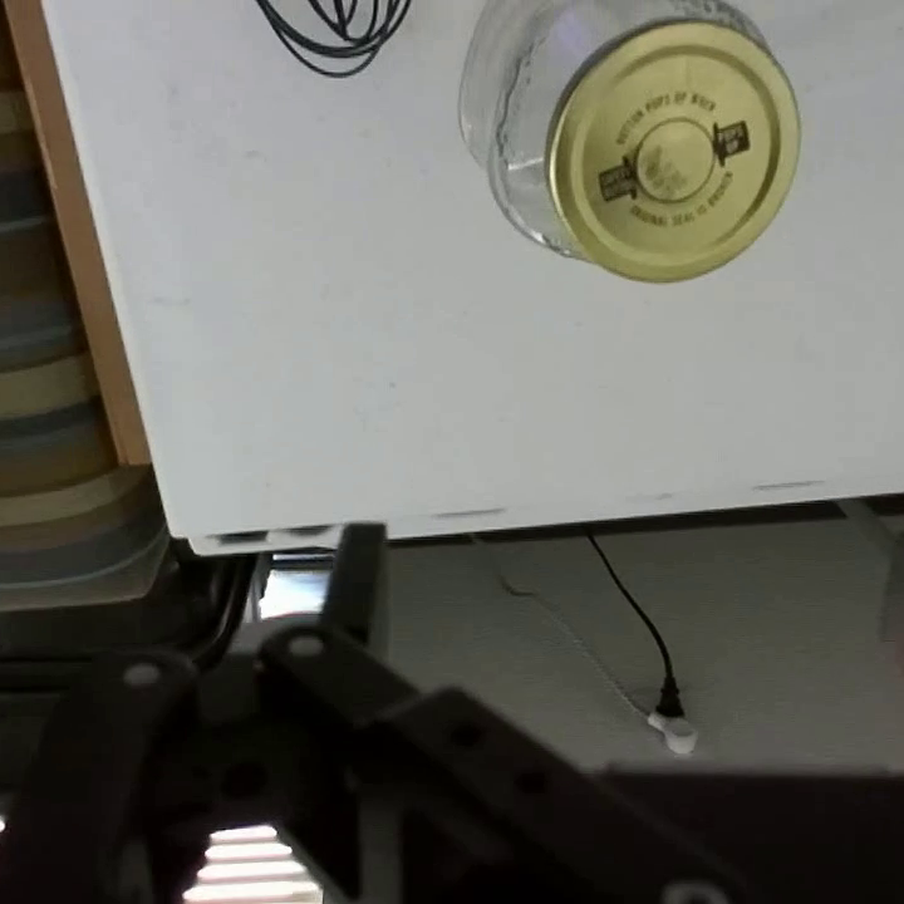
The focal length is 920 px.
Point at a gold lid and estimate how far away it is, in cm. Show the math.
Position in the image: (677, 136)
Opposite edges: (563, 220), (786, 81)
Size in the image = √((786 - 563)² + (220 - 81)²) = 263 px
Real size ≈ 6.7 cm
Depth = focal length · real size / size in the image = 920 · 6.7 / 263 = 23.4 cm
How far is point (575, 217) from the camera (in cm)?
24.9
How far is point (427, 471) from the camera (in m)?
0.486
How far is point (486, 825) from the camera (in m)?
0.080
